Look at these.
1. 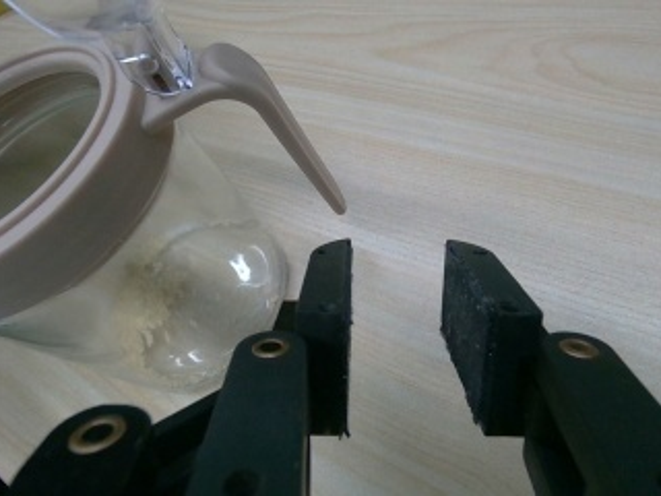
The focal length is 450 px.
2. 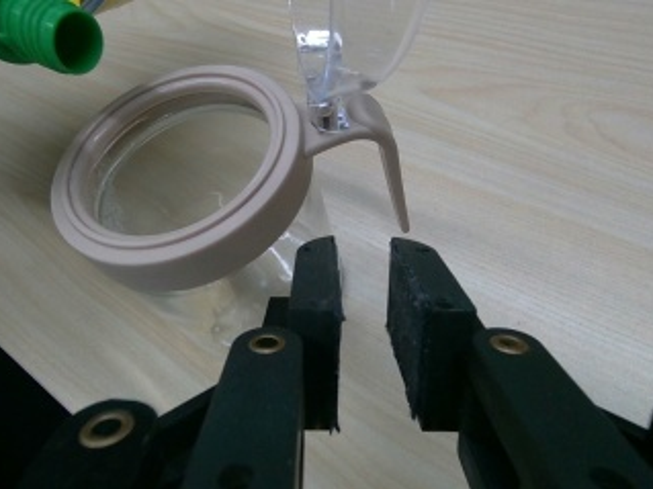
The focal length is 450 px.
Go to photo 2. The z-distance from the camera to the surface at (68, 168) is 0.14 m.
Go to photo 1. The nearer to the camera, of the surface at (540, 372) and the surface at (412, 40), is the surface at (540, 372).
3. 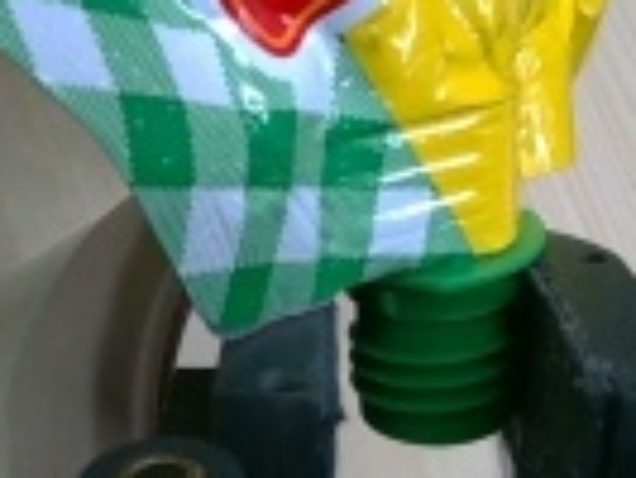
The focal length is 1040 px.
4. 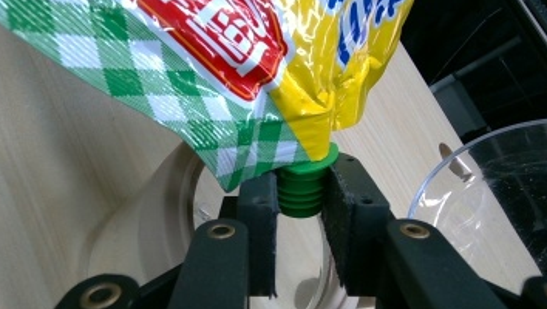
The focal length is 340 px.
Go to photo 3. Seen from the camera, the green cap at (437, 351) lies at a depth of 0.09 m.
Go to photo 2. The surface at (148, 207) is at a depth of 0.25 m.
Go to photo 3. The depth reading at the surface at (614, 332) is 0.08 m.
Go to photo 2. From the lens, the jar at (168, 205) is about 0.25 m away.
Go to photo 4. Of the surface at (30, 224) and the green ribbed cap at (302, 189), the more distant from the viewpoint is the surface at (30, 224).
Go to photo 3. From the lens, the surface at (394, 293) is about 0.09 m away.
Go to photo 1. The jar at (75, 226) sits 0.10 m from the camera.
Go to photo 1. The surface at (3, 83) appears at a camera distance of 0.13 m.
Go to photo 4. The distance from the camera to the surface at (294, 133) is 0.08 m.
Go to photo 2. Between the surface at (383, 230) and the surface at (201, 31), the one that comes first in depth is the surface at (383, 230).
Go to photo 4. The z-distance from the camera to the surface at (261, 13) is 0.07 m.
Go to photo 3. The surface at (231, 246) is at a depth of 0.08 m.
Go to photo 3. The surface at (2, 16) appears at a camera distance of 0.07 m.
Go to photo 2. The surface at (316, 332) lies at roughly 0.08 m from the camera.
